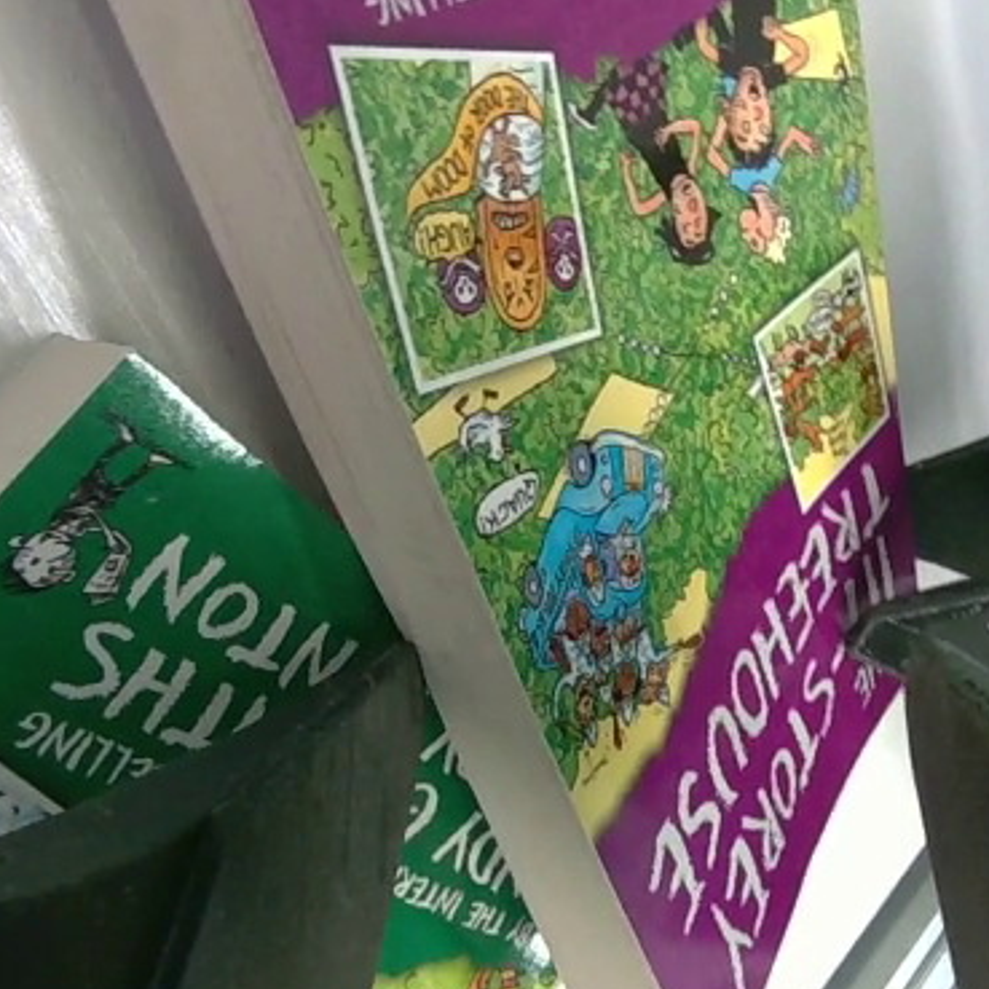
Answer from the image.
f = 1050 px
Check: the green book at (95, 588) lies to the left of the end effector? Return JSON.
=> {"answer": true}
